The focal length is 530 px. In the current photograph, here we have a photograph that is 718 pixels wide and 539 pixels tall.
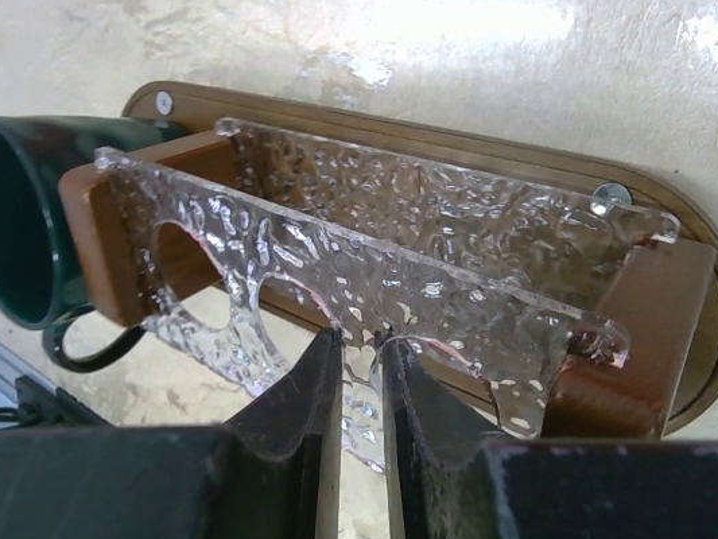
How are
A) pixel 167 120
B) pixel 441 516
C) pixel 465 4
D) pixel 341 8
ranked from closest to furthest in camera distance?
pixel 441 516 → pixel 465 4 → pixel 341 8 → pixel 167 120

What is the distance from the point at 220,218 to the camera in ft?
0.52

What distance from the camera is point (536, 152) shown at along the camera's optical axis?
0.560ft

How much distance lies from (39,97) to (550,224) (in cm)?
39.5

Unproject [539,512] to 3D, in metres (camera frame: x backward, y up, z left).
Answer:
(-0.031, -0.014, -0.011)

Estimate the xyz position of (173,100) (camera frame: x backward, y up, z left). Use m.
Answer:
(-0.267, 0.085, 0.093)

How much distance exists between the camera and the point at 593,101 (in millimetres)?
180

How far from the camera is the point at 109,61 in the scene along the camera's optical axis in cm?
33.5

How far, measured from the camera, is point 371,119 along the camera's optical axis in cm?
20.7

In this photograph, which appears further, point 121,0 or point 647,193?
point 121,0

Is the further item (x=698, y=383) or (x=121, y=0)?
(x=121, y=0)

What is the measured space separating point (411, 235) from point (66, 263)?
0.424 feet

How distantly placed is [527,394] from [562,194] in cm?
7.2

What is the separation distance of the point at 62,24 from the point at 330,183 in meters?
0.27

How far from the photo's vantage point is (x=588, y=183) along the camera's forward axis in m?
0.16

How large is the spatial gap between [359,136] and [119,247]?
0.10m

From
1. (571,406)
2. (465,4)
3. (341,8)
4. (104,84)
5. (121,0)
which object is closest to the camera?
(571,406)

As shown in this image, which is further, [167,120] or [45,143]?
[167,120]

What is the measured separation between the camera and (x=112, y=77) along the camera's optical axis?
338mm

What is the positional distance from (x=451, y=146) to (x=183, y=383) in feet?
0.92

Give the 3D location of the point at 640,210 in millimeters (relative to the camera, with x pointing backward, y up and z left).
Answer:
(-147, 17, -79)

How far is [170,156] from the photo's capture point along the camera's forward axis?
0.20m

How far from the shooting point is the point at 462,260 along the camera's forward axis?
18.3 centimetres
